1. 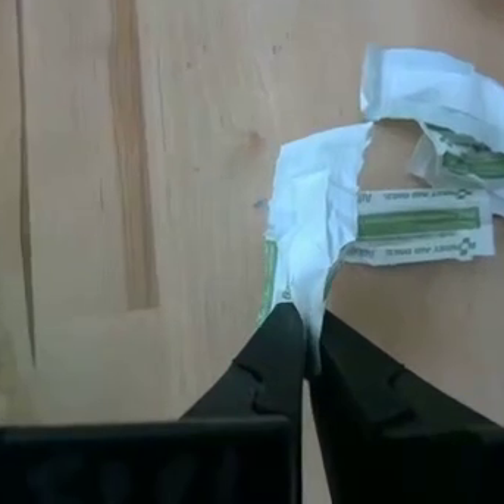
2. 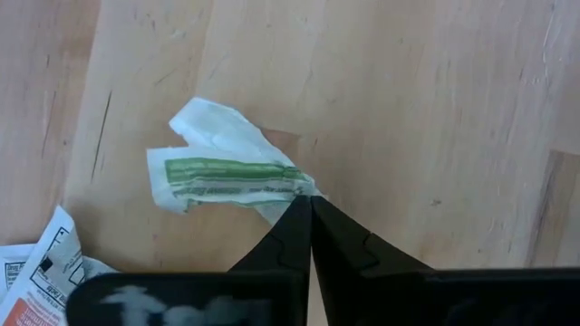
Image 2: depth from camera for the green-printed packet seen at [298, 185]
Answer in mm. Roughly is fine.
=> 107
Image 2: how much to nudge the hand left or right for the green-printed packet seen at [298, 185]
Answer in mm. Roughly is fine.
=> left 7
